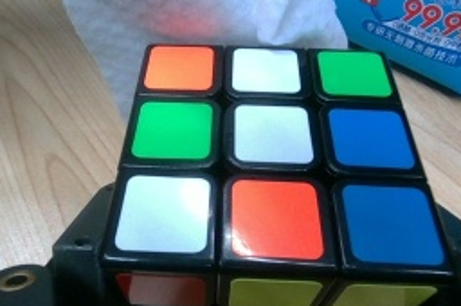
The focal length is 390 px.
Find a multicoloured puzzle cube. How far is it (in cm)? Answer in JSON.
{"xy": [276, 252], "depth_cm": 5.5}
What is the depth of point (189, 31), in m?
0.09
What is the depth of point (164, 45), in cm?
8.3
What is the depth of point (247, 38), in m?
0.09
